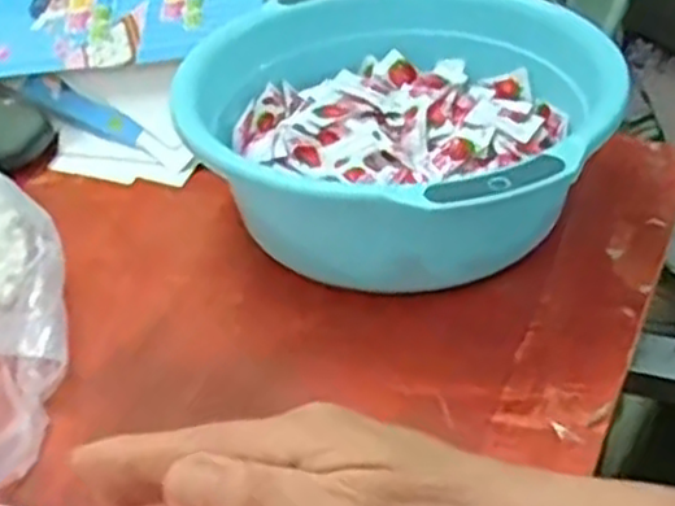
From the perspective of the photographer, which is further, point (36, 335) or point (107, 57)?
point (107, 57)

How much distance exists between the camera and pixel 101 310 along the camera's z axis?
597 mm

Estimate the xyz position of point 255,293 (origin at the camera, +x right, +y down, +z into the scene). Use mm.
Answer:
(-55, 27, 610)

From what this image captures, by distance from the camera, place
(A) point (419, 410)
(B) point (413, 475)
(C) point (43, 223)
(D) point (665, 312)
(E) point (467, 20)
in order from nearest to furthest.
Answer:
(B) point (413, 475)
(A) point (419, 410)
(C) point (43, 223)
(E) point (467, 20)
(D) point (665, 312)

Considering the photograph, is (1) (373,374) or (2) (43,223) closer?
(1) (373,374)

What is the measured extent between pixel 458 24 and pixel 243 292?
0.277 metres

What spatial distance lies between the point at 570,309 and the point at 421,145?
17.7 cm

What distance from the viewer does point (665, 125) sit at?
1.272 meters

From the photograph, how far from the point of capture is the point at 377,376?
542 mm

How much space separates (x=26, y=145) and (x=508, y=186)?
403 millimetres

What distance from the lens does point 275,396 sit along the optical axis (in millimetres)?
540

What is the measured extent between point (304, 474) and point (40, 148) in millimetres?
555

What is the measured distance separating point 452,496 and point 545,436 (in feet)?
0.807

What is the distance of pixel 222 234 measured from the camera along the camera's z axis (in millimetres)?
648

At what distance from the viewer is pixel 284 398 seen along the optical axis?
0.537 meters

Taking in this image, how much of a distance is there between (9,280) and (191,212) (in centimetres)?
13.8

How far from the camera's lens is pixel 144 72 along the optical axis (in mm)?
732

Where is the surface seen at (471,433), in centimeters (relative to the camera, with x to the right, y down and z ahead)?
(7.6, 10.2, 51.2)

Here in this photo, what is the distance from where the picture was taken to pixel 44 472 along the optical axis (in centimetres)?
51.0

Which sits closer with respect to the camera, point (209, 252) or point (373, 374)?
point (373, 374)

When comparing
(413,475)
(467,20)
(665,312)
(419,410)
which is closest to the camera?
(413,475)

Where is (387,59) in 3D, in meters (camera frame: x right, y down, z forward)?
(0.041, -0.158, 0.733)

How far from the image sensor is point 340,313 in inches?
22.85
